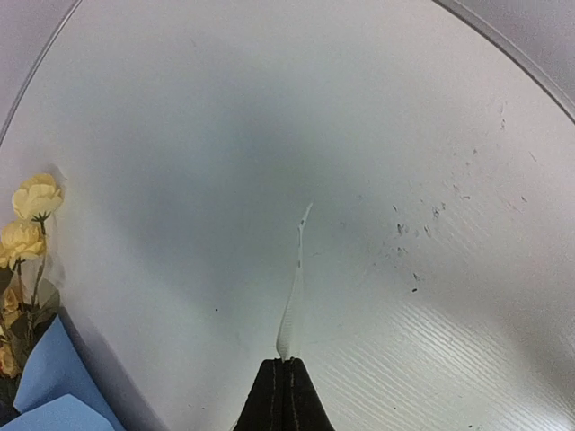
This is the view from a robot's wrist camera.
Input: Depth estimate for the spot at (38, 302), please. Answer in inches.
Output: 10.0in
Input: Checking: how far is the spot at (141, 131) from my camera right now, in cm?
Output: 22.3cm
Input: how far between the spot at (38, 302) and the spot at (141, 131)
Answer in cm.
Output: 22.3cm
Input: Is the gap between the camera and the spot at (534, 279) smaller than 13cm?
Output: no
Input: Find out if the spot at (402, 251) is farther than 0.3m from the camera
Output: no
